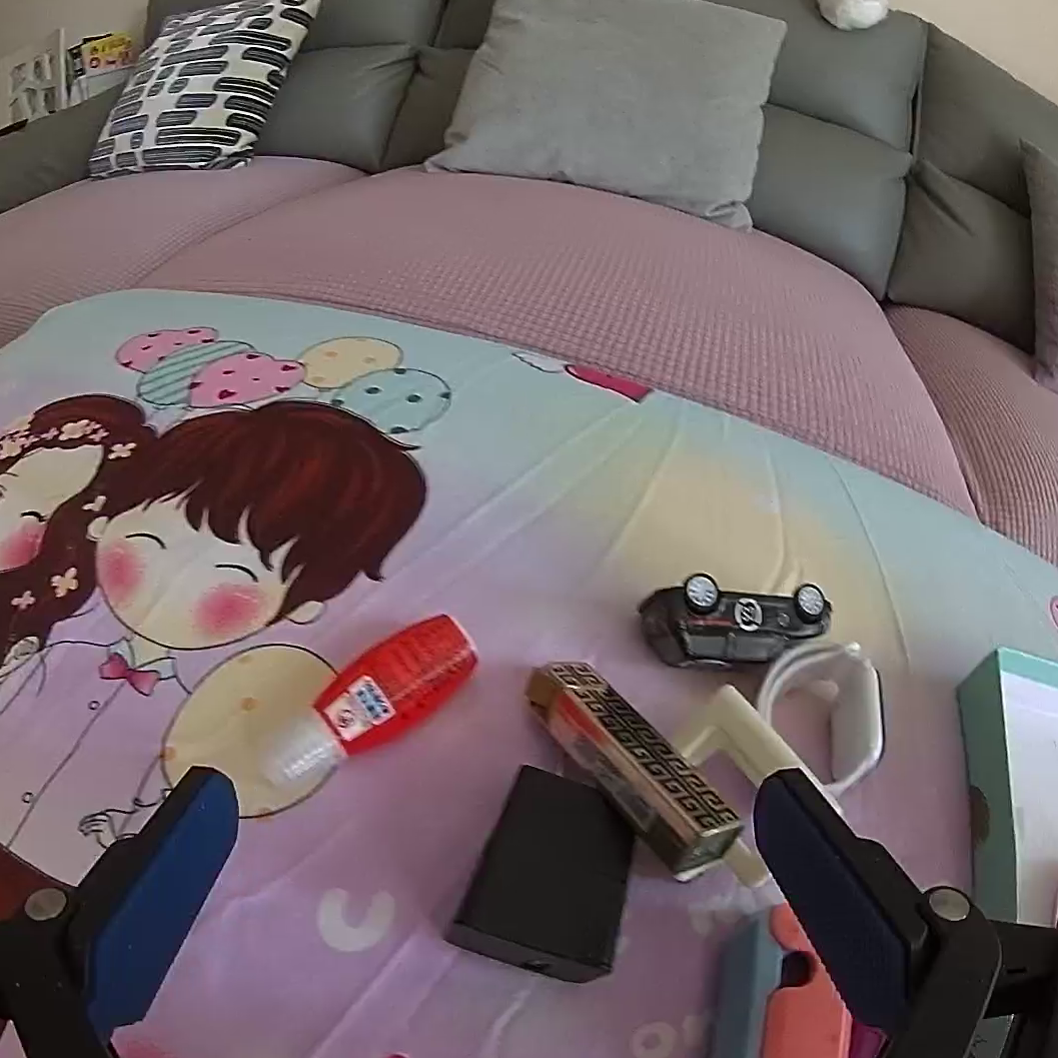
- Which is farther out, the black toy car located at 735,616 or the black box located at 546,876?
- The black toy car
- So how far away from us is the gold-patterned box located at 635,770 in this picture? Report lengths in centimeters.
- 15.4 cm
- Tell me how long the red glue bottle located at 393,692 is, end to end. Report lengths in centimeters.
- 7.7 cm
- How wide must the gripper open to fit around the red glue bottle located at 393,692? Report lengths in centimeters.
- 2.6 cm
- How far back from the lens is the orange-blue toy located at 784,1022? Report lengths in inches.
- 5.0 in
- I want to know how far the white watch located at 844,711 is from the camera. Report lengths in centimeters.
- 19.2 cm
